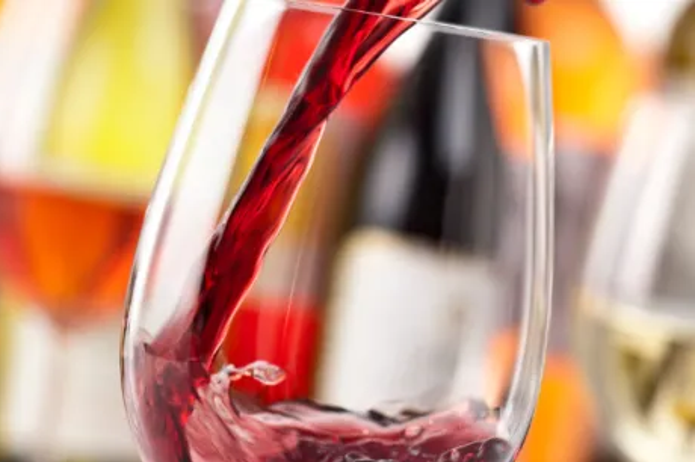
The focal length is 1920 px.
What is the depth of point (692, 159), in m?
1.177
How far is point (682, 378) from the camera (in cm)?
109.2
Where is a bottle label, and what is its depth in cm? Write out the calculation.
Location: (407, 326)
Edges: (342, 406), (463, 257)
Size in the image = √((463 - 342)² + (406 - 257)²) = 192 px
Physical size ≈ 8.5 cm
Distance from the camera = focal length × physical size / size in the image = 1920 × 8.5 / 192 = 85.0 cm
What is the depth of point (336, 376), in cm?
82.2
